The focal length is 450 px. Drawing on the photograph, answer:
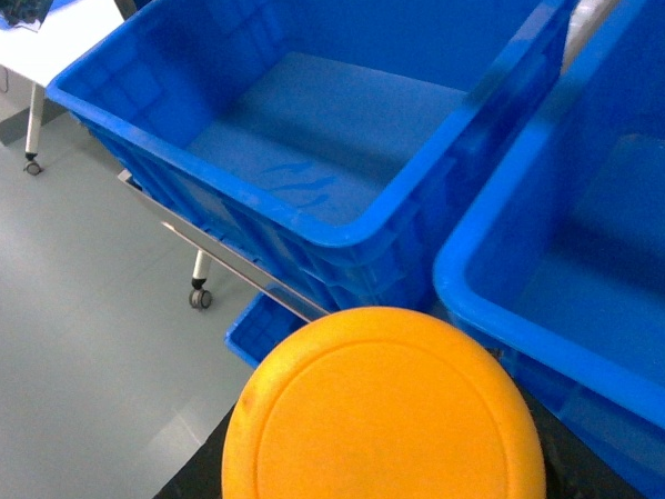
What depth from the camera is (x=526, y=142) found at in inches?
10.05

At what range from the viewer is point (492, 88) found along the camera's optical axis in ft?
0.949

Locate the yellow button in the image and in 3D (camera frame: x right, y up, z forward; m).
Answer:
[385, 421], at (0.008, -0.025, 0.064)

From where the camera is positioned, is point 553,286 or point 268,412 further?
point 553,286

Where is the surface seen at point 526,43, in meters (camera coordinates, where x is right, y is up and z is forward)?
(0.132, 0.140, 0.306)

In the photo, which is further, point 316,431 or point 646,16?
point 646,16

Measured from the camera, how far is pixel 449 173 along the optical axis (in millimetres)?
286

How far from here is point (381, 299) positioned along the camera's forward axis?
0.315 metres

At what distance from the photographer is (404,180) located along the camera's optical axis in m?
0.264

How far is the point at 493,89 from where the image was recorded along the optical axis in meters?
0.289

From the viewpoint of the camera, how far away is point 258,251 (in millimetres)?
397

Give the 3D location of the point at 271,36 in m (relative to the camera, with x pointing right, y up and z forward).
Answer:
(-0.086, 0.299, 0.636)

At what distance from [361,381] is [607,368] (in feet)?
0.506

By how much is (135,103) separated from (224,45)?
141mm

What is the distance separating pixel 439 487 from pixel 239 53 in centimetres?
64.5

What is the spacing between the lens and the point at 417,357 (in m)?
0.066

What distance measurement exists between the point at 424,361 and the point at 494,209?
18.8 centimetres

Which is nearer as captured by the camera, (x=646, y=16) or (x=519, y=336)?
(x=519, y=336)
